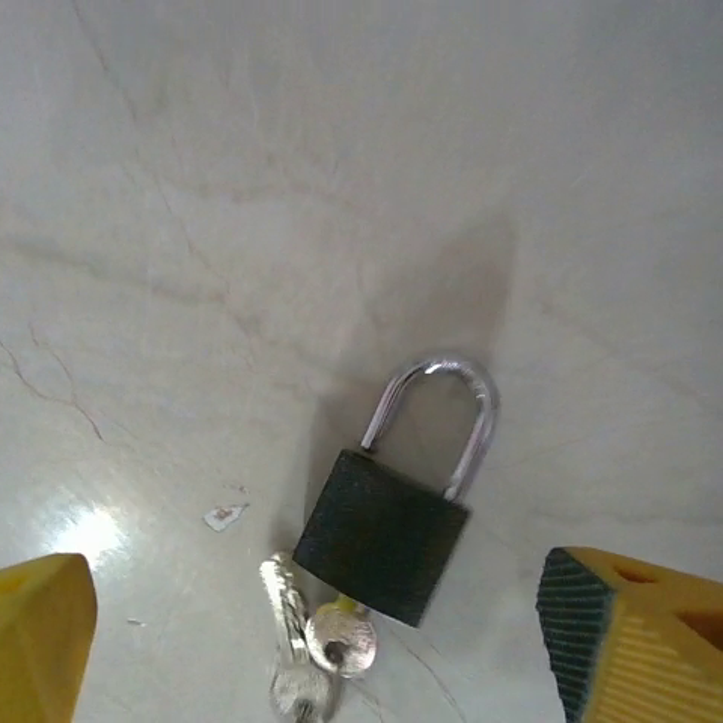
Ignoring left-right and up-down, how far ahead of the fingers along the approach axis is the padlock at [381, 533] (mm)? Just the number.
32
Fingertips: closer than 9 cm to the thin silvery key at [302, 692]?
Yes.
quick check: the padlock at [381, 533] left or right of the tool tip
right
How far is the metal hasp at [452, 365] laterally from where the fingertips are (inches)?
right 1.3
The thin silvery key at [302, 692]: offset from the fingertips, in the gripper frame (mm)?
left 3, down 60 and forward 24
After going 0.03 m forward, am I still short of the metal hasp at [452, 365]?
Yes.
